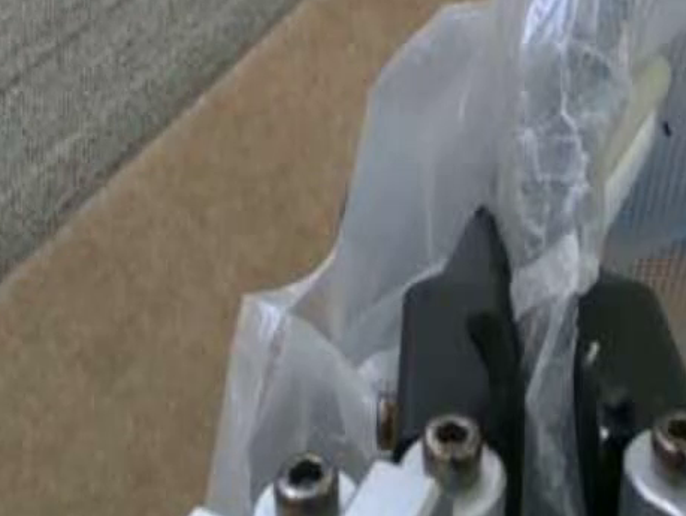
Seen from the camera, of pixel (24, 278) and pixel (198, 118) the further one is pixel (198, 118).
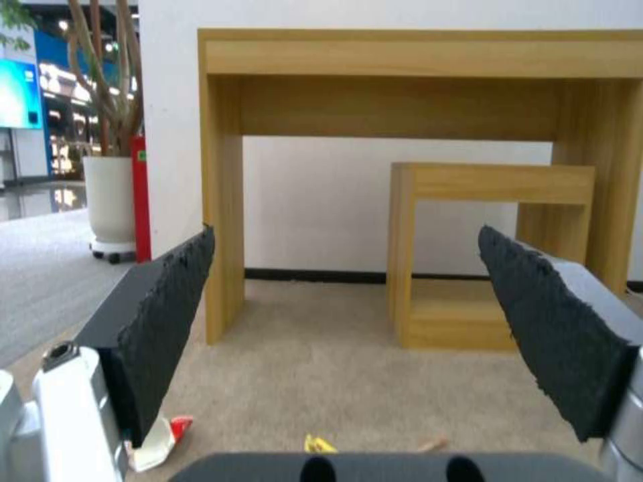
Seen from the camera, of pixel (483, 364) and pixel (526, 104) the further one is pixel (526, 104).
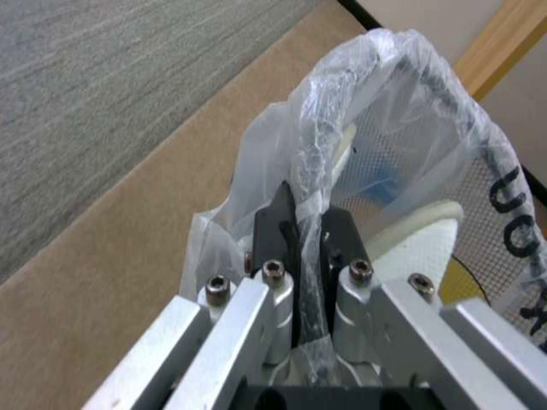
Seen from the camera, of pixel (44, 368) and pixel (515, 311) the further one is pixel (44, 368).
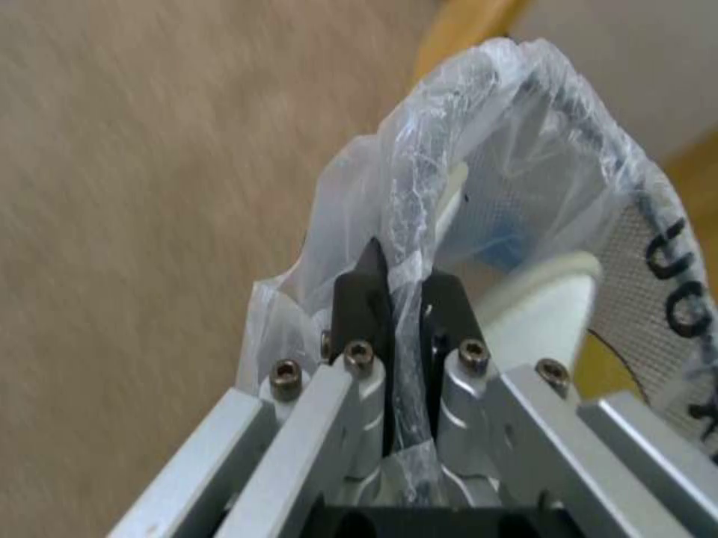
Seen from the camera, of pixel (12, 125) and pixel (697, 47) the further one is pixel (697, 47).
